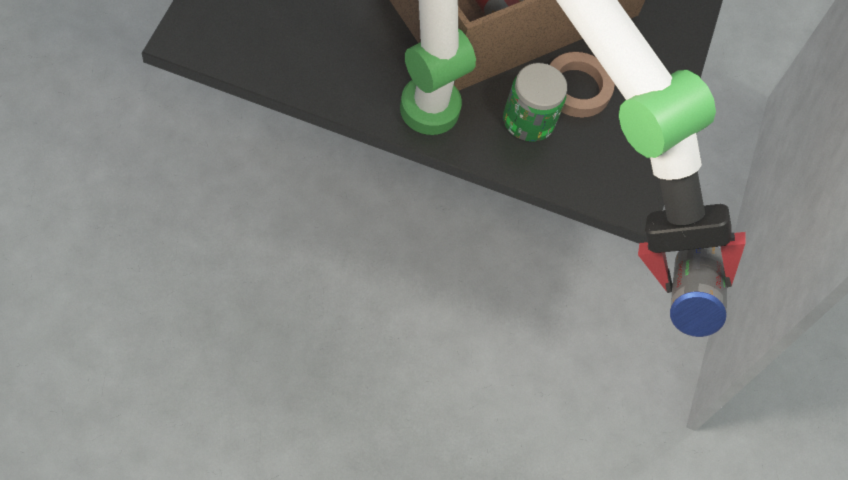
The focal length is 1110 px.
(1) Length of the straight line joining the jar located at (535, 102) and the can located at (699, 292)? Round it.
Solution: Straight line: 0.5 meters.
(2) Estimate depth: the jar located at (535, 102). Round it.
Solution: The jar located at (535, 102) sits about 1.7 meters away.
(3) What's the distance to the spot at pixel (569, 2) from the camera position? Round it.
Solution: The spot at pixel (569, 2) sits about 1.3 meters away.
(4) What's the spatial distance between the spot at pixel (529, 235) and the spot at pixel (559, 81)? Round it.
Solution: The distance is about 0.7 meters.
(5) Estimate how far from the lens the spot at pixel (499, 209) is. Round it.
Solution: 2.4 meters, roughly.
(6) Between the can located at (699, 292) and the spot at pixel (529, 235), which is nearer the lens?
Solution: It looks like the can located at (699, 292) is nearer.
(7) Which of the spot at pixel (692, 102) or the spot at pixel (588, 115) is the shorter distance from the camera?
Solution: It looks like the spot at pixel (692, 102) is nearer.
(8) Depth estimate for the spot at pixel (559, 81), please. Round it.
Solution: 1.7 meters or so.
